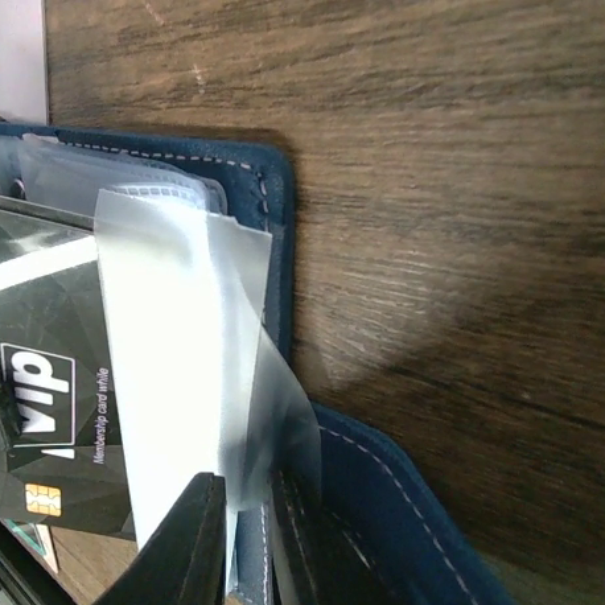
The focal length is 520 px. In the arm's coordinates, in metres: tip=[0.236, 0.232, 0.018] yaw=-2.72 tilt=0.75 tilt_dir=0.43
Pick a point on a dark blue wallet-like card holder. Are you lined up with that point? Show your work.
Dark blue wallet-like card holder: at (378, 496)
Going straight down, the gripper lands at: (248, 502)
Error right in the picture: about 0.025 m
Error up in the picture: about 0.016 m
Picture right, in the arm's axes = (cos(yaw), sin(yaw)) = (cos(-2.72), sin(-2.72)) = (-0.912, -0.409)
Picture up, in the arm's axes = (-sin(yaw), cos(yaw)) = (0.409, -0.912)
Move = error right * picture right + error up * picture up = 0.025 * (-0.912, -0.409) + 0.016 * (0.409, -0.912) = (-0.016, -0.025) m
New position = tip + move = (0.236, 0.232) + (-0.016, -0.025) = (0.220, 0.207) m
Length of the move = sqrt((-0.016)^2 + (-0.025)^2) = 0.030 m
Lined up (within 0.02 m)? 0.030 >= 0.02, so no
